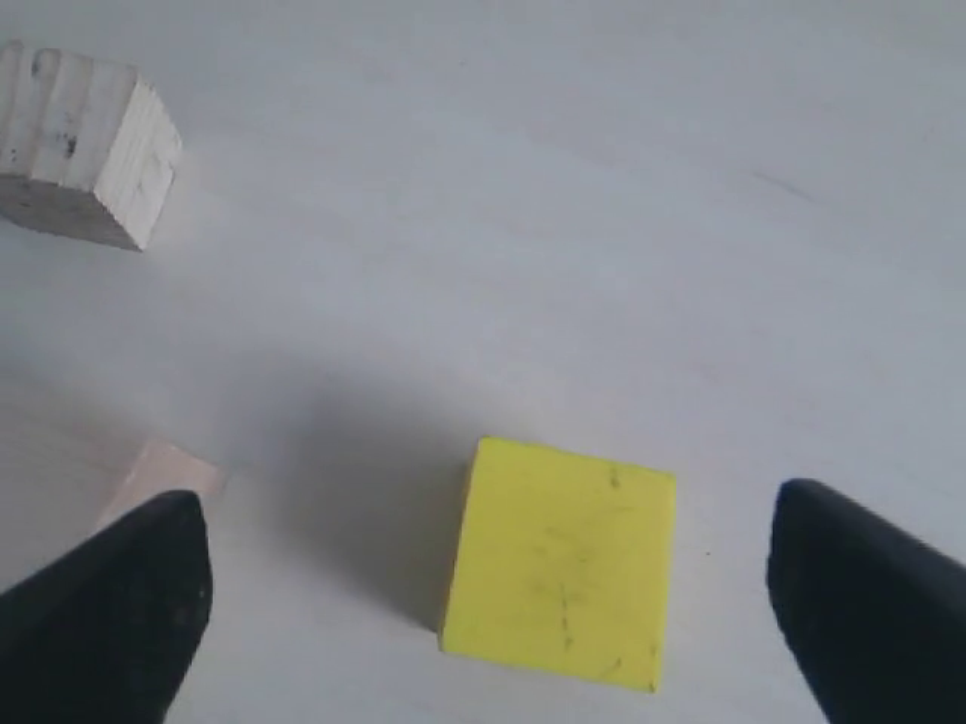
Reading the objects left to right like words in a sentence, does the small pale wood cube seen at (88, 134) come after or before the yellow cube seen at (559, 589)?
before
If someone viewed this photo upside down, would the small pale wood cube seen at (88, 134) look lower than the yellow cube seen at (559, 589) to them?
yes
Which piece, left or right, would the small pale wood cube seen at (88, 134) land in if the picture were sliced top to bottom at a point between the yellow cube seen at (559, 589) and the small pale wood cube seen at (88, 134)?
left
